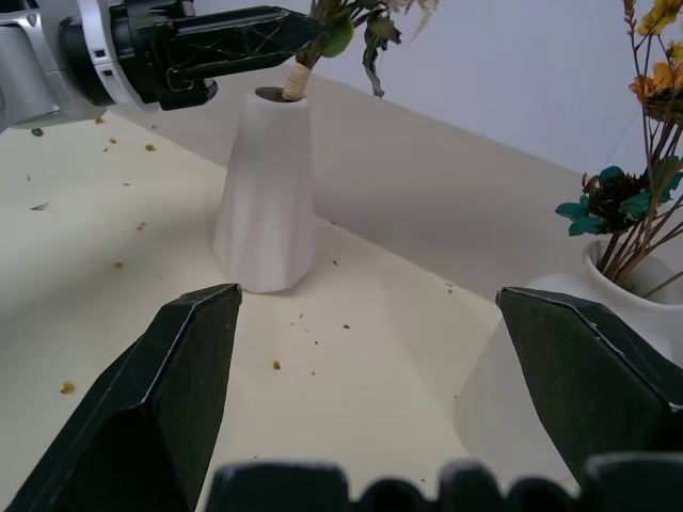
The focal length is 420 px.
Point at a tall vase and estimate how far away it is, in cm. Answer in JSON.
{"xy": [264, 228], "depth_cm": 30.1}
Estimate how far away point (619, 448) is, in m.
0.065
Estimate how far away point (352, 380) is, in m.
0.292
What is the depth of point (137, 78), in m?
0.220
